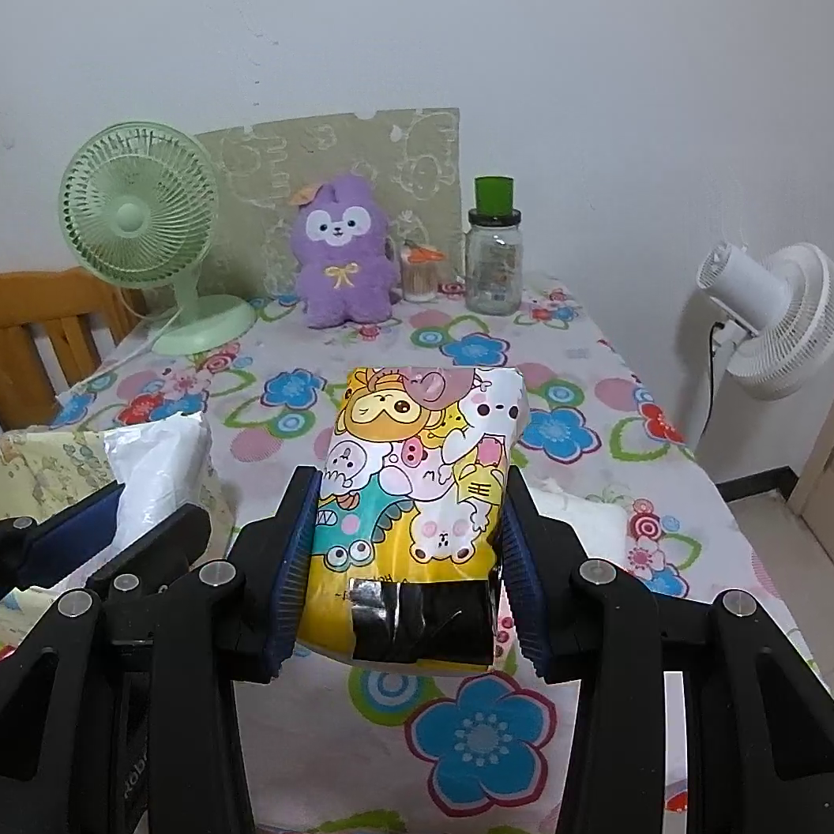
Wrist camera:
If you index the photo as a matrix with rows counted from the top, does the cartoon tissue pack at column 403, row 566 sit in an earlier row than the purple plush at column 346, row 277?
no
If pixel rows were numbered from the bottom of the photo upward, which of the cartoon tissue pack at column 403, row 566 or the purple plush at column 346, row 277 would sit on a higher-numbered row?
the purple plush
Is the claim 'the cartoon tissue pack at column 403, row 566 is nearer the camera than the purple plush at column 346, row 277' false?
no
